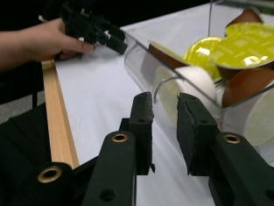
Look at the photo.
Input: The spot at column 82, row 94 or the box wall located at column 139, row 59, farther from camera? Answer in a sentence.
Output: Between the spot at column 82, row 94 and the box wall located at column 139, row 59, the one lying at greater depth is the spot at column 82, row 94.
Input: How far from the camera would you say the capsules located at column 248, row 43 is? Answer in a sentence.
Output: The camera's distance to the capsules located at column 248, row 43 comes out to 14.4 centimetres.
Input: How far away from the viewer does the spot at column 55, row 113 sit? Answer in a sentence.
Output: The camera is separated from the spot at column 55, row 113 by 30.2 centimetres.
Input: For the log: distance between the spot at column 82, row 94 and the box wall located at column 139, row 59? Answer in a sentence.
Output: Measured in 3D, the distance from the spot at column 82, row 94 to the box wall located at column 139, row 59 is 17.5 centimetres.
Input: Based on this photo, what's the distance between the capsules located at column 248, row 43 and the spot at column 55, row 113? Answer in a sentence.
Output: The distance separating the capsules located at column 248, row 43 and the spot at column 55, row 113 is roughly 27.3 centimetres.
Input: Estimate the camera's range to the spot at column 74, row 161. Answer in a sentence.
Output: In camera coordinates, the spot at column 74, row 161 has a depth of 21.2 centimetres.
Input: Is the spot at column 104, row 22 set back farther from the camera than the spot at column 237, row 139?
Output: yes
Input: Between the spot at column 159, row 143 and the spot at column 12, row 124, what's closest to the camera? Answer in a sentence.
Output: Between the spot at column 12, row 124 and the spot at column 159, row 143, the nearer to the camera turns out to be the spot at column 159, row 143.
